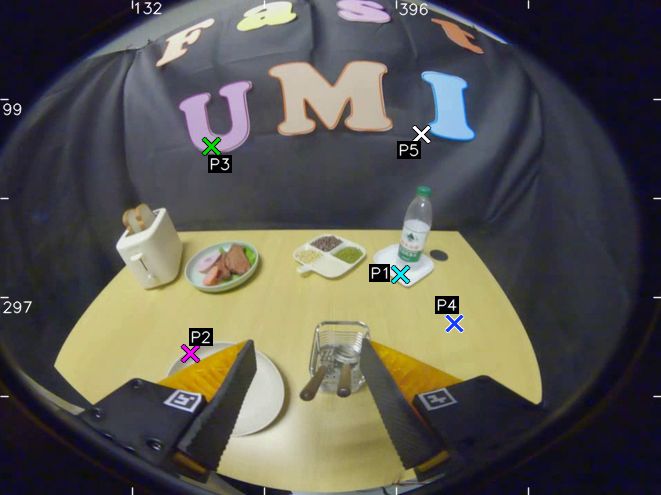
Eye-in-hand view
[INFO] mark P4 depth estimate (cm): 38.6
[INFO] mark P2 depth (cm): 29.0
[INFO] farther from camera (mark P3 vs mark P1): mark P3
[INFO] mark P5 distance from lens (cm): 56.1
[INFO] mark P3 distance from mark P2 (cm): 70.1
